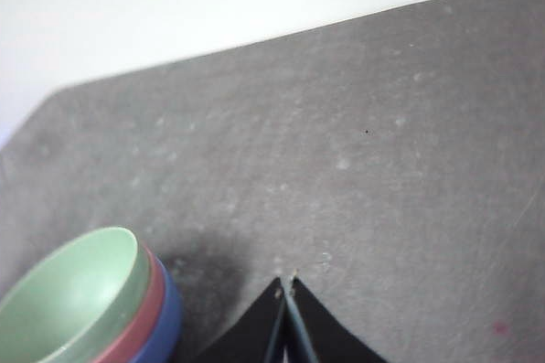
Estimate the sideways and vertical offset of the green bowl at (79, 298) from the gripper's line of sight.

I'd say 20.8 centimeters to the left and 16.3 centimeters down.

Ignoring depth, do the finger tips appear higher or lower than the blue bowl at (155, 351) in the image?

In the image, the finger tips appear higher than the blue bowl at (155, 351).

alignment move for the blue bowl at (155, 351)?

About 10.8 centimeters to the left and 16.4 centimeters down.

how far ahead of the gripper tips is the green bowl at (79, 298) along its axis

Roughly 24.1 centimeters ahead of the tips.

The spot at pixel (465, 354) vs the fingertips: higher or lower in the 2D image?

The spot at pixel (465, 354) is lower in the 2D image.

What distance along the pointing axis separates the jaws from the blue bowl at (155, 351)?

I'd say 16.3 centimeters.

